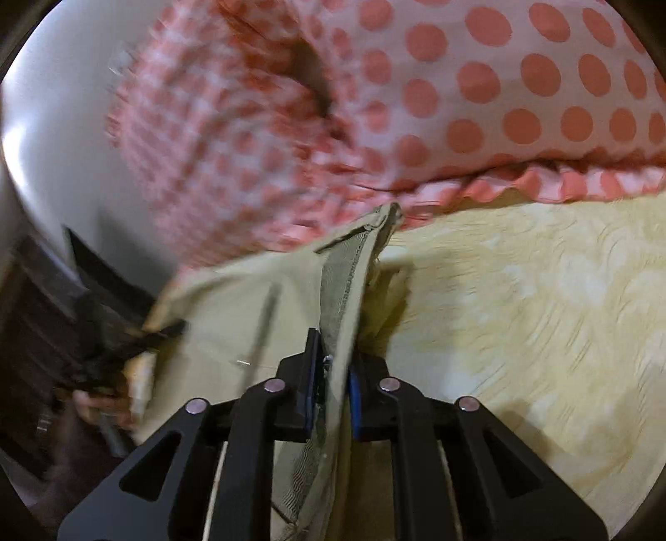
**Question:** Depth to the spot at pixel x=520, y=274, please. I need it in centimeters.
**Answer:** I'd estimate 11cm.

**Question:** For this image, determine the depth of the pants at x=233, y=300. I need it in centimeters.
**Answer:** It's 24cm away.

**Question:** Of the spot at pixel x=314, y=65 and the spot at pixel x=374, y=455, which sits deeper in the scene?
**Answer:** Looks like the spot at pixel x=314, y=65.

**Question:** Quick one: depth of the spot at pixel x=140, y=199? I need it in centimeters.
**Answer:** The depth is 59cm.

